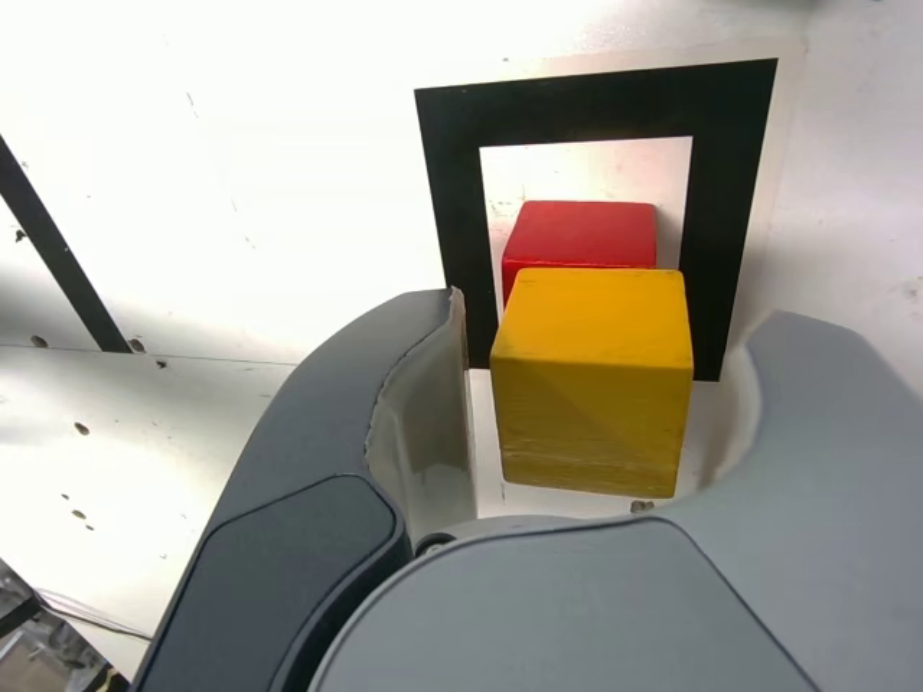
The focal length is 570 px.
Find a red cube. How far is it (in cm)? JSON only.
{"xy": [555, 234], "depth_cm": 15.9}
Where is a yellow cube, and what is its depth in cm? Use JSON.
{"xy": [592, 356], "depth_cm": 11.2}
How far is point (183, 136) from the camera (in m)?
0.197
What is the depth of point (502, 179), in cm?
17.7
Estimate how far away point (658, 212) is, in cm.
17.1
